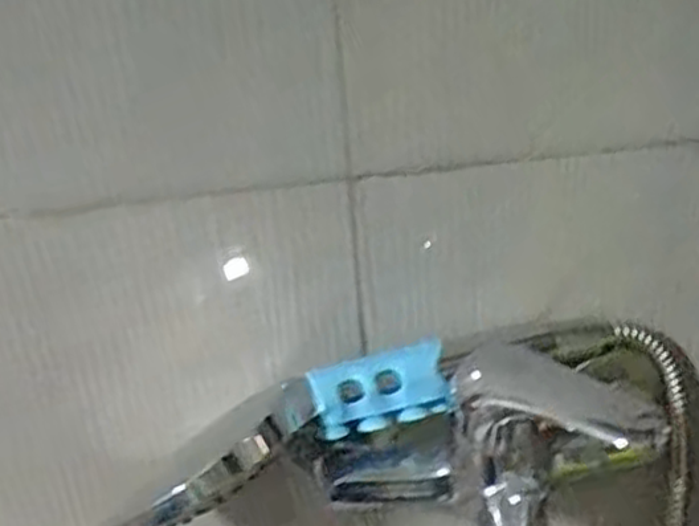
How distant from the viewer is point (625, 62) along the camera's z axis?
440 mm

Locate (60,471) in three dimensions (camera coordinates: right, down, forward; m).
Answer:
(-0.157, 0.113, 0.517)

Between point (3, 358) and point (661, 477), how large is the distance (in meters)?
0.37

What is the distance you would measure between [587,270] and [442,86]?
0.15m

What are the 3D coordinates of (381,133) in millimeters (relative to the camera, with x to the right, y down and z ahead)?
(15, -59, 419)

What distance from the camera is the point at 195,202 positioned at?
43.6 cm

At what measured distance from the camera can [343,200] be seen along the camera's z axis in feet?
1.48

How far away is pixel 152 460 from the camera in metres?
0.50

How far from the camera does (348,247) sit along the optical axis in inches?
18.61

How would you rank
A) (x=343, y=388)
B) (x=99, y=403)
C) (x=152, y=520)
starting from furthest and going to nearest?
(x=99, y=403)
(x=343, y=388)
(x=152, y=520)

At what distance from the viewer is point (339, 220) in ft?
1.51

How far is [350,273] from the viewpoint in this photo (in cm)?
48.1

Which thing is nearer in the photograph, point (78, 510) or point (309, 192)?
point (309, 192)

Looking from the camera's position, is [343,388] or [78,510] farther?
[78,510]

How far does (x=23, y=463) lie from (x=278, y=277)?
0.17m

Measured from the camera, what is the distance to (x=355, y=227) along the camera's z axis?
46.4 centimetres

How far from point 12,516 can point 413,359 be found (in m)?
0.25

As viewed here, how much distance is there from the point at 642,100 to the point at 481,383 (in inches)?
6.41

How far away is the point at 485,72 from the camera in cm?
41.2

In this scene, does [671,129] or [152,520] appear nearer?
[152,520]

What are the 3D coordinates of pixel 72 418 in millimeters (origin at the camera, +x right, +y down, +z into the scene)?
(-147, 82, 503)

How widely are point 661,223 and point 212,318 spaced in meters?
0.24

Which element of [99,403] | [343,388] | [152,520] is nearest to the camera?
[152,520]
